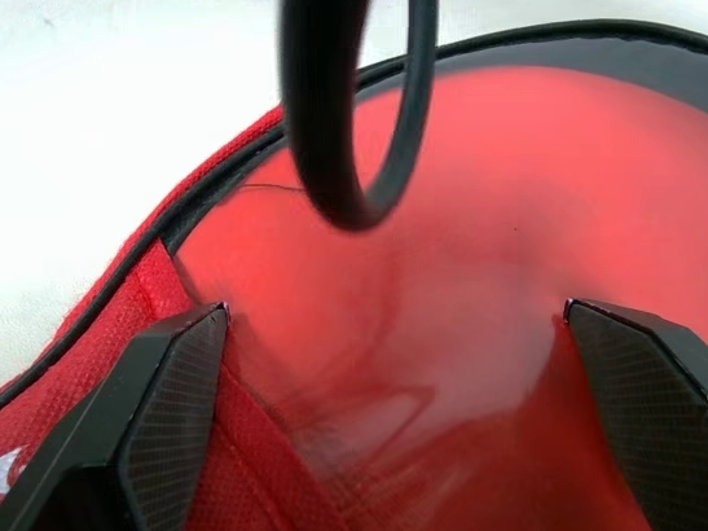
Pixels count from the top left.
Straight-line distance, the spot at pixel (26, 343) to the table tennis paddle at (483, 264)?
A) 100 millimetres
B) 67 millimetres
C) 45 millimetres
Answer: A) 100 millimetres
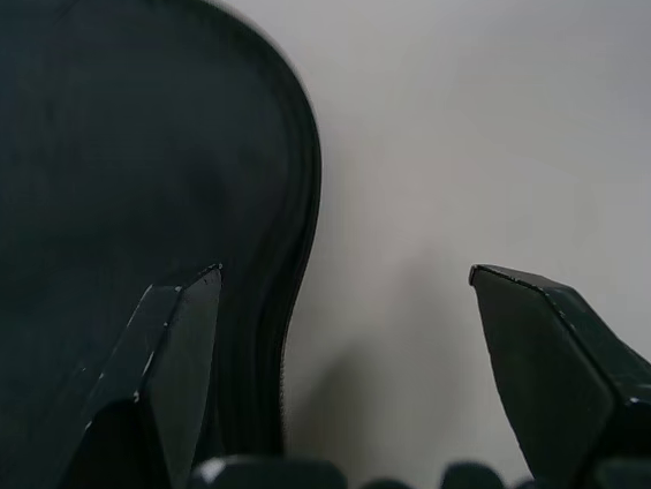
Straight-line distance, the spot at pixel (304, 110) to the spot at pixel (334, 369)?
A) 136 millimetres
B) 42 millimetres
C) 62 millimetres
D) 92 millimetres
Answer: D) 92 millimetres
